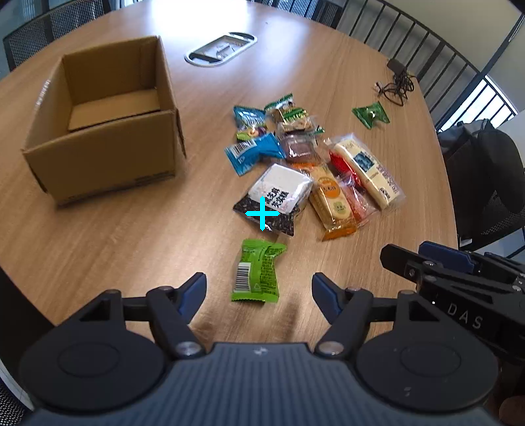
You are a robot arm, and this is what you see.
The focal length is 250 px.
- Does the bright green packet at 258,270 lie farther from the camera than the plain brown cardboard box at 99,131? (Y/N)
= Y
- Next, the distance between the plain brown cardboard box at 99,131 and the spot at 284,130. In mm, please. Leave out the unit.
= 224
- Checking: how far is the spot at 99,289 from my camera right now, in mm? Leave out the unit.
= 190
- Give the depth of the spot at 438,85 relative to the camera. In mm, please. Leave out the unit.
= 1215
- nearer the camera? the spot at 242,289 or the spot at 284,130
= spot at 242,289
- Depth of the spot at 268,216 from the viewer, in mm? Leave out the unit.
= 244
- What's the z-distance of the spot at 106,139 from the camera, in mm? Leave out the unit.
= 168
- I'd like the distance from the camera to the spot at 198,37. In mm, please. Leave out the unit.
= 453
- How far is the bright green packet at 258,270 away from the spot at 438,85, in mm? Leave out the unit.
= 1940
